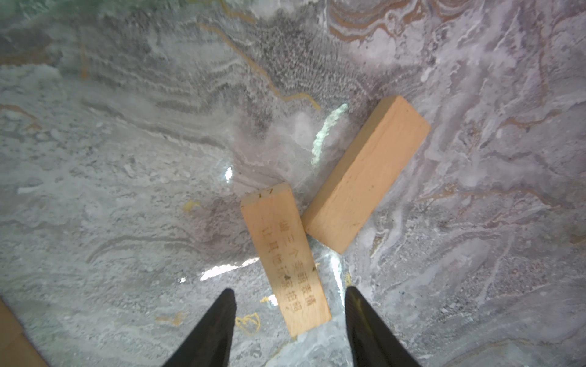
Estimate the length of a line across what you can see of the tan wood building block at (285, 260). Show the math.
Physical span: about 2.4 cm
Edges: (264, 268), (310, 251)
Span in pixels = sqrt((310 - 264)^2 + (268 - 251)^2) = 49 px
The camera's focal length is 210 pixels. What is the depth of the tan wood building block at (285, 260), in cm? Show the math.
Distance from the camera = focal length * physical span / span in pixels = 210 * 2.4 / 49 = 10.3 cm
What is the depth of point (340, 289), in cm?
12.8
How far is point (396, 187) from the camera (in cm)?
12.0
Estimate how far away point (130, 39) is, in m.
0.084
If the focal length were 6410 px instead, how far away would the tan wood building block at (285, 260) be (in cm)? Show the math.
Distance from the camera = focal length * physical span / span in pixels = 6410 * 2.4 / 49 = 314.0 cm
